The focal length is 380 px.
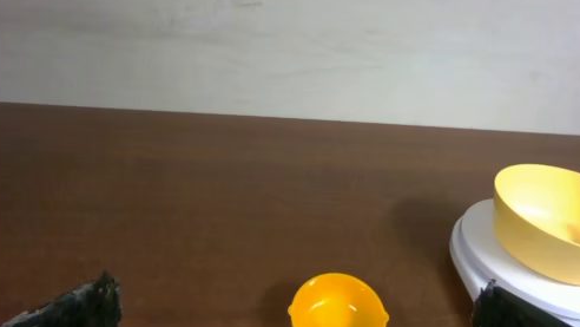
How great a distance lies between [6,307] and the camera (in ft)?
0.941

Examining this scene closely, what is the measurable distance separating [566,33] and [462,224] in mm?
420

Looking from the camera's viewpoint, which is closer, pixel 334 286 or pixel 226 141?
pixel 334 286

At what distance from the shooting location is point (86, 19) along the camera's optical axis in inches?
21.69

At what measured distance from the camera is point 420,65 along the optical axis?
0.587 metres

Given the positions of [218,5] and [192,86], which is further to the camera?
[192,86]

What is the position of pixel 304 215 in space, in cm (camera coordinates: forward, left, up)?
(40.6, -1.6, -5.5)

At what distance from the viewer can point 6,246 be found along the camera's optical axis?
1.126ft

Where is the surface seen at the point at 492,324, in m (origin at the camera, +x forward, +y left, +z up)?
(0.089, -0.049, -0.039)

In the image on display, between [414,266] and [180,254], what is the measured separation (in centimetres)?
21.3

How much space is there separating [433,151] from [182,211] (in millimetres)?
365

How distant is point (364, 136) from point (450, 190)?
0.166 metres

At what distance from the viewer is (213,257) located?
1.130ft

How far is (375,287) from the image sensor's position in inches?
12.71

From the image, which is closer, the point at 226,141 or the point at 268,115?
the point at 226,141

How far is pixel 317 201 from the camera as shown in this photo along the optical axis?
1.409 ft

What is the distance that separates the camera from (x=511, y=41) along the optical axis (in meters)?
0.568

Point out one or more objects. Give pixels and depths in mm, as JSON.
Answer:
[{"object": "yellow long-handled scoop", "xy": [337, 320], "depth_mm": 278}, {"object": "white scale", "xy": [479, 255], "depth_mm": 312}, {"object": "pale-yellow bowl", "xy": [577, 223], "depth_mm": 333}]
